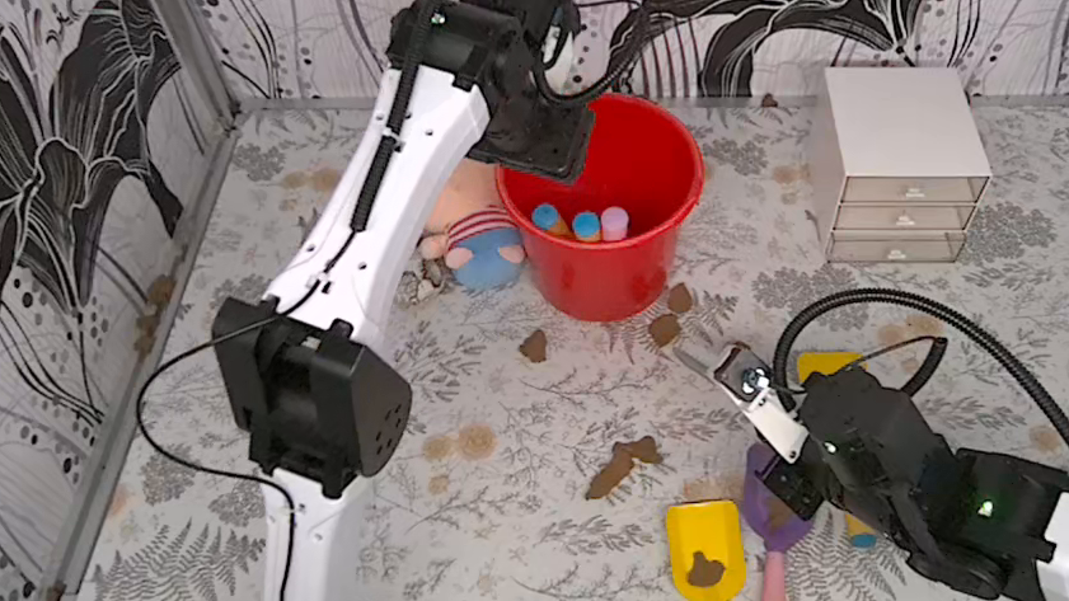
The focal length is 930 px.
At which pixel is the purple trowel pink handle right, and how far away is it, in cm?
(773, 524), 87.4 cm
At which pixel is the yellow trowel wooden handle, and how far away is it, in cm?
(707, 539), 86.3 cm
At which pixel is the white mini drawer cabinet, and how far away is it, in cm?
(901, 168), 97.2 cm
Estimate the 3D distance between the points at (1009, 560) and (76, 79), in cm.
94.1
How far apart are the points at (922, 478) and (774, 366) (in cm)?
12.3
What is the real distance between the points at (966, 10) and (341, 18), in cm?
78.8
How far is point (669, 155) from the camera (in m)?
0.952
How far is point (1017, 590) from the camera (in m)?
0.561
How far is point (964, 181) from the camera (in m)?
1.018
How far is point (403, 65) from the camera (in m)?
0.582
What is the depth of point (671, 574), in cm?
84.6
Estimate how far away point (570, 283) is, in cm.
100.0
